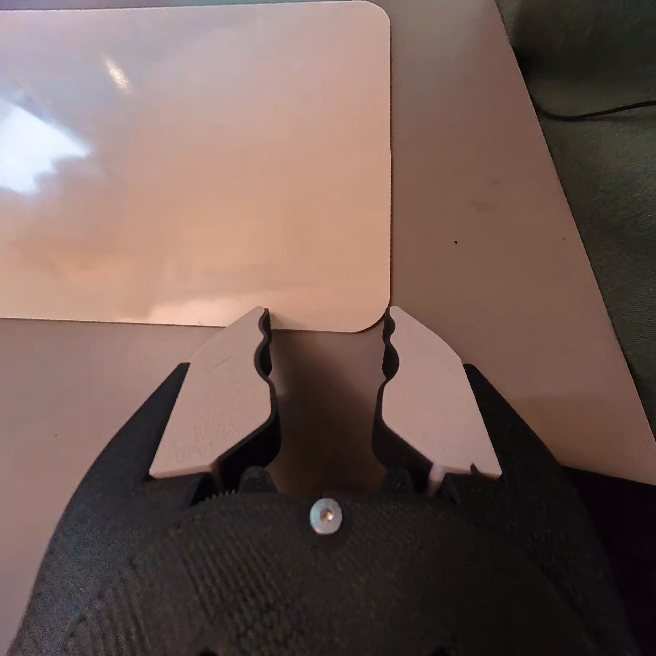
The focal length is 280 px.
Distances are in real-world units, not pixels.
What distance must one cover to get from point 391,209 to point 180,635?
0.569 feet

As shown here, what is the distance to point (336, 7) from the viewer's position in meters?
0.19

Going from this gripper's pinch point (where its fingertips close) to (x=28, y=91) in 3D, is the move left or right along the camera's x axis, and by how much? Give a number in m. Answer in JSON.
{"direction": "left", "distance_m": 0.203}

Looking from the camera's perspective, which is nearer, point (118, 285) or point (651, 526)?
point (651, 526)

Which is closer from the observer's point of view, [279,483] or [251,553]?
[251,553]

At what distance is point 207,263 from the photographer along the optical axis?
0.16 metres

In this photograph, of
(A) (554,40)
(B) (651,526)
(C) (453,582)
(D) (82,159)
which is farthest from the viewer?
(D) (82,159)

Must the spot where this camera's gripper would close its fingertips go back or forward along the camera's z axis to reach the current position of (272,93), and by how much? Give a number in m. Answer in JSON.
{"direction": "forward", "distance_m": 0.033}

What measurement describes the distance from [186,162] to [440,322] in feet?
0.59

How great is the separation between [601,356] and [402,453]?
0.452ft

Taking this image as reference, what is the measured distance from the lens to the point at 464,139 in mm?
166

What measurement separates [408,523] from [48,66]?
1.088 feet

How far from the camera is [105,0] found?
0.20m

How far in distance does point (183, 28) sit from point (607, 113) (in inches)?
10.45

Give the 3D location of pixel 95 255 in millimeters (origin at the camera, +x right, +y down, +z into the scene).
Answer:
(-136, -42, 160)

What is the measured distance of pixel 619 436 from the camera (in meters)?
0.13

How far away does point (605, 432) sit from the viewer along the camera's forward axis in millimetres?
130

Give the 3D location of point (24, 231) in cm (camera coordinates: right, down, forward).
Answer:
(-18.3, -5.8, 16.6)

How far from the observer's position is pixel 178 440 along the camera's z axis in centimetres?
6.7

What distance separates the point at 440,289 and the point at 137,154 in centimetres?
20.2

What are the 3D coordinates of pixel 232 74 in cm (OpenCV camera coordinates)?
(-6.3, -16.7, 18.2)

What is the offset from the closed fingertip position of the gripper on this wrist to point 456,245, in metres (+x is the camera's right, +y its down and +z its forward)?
(0.072, -0.037, 0.008)

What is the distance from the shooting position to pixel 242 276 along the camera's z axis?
0.15 meters

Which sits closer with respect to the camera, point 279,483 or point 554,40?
point 279,483

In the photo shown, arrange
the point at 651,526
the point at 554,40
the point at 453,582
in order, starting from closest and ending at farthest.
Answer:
the point at 453,582
the point at 651,526
the point at 554,40

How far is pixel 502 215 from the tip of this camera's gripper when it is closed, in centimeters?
11.3

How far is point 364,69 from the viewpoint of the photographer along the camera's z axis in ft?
0.58
